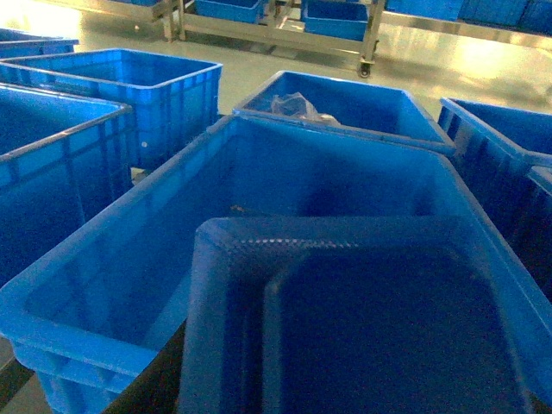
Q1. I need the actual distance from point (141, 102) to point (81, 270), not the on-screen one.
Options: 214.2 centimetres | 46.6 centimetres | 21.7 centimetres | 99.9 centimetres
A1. 46.6 centimetres

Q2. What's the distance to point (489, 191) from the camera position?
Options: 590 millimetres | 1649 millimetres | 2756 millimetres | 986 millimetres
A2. 590 millimetres

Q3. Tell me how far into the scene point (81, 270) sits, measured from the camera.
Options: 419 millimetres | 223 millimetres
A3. 223 millimetres

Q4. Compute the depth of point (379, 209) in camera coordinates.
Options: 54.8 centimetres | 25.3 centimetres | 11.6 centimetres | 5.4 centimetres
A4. 54.8 centimetres

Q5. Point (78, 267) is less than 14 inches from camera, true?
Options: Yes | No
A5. Yes

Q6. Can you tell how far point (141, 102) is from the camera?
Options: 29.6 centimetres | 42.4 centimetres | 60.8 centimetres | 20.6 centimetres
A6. 60.8 centimetres

